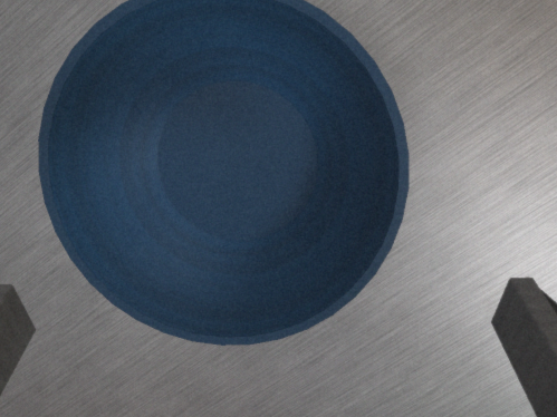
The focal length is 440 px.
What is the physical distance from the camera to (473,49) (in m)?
0.15

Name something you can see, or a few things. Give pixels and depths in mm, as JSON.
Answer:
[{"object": "bowl", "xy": [223, 162], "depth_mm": 159}]

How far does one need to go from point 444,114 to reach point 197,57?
0.290 feet

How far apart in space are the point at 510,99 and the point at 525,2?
32 mm

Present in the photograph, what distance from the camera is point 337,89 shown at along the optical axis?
0.14 m

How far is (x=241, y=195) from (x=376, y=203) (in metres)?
0.05

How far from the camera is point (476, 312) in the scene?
173 millimetres

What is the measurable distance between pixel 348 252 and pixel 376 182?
0.083 ft

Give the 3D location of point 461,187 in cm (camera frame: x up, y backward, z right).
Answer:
(0.8, -16.0, 6.8)

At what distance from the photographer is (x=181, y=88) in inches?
5.96

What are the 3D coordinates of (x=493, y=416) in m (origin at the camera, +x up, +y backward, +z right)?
(-0.088, -0.185, 0.091)

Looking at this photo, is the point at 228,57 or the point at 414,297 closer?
the point at 228,57

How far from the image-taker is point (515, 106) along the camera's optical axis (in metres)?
0.15

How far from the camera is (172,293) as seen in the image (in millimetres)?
154

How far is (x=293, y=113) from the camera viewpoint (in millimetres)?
153

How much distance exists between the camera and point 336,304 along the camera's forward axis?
14.0 cm
